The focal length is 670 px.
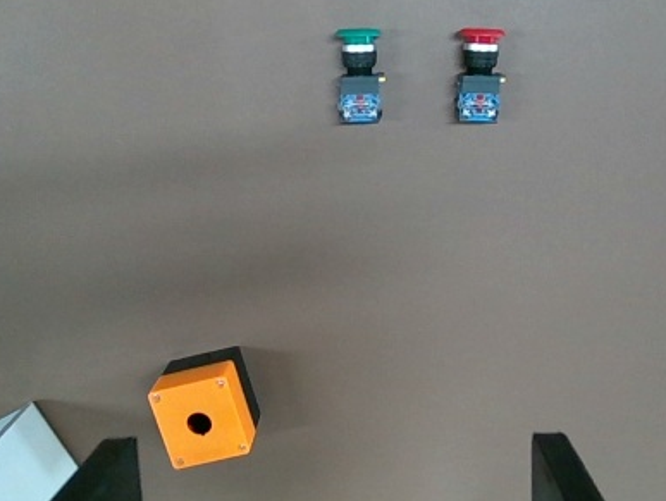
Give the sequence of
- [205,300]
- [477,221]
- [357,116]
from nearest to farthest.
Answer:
[357,116], [477,221], [205,300]

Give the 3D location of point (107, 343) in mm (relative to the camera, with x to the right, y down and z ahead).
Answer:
(-216, 88, 665)

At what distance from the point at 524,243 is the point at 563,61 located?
168mm

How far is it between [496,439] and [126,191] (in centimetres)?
43.1

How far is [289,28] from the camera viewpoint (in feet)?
1.855

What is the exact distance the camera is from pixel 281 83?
580mm

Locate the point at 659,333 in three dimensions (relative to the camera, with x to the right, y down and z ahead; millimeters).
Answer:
(315, 80, 625)

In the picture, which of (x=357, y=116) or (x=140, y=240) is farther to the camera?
(x=140, y=240)

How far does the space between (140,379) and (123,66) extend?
30.0cm

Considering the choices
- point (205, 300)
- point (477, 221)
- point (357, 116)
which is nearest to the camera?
point (357, 116)

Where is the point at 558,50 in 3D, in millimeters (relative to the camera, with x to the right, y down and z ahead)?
(196, -173, 555)

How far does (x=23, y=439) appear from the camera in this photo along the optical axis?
2.122 feet

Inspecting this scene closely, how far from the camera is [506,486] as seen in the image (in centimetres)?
68.5

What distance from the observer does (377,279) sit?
0.628 meters

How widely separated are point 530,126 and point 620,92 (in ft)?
0.274

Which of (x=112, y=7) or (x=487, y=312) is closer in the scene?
(x=112, y=7)

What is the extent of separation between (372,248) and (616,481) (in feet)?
1.154

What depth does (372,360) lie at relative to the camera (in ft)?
2.143

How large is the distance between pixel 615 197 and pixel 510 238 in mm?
102

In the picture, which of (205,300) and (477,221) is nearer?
(477,221)

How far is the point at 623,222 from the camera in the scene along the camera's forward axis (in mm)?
596

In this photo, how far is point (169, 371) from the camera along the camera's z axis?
65.5 cm

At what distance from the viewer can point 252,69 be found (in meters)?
0.578
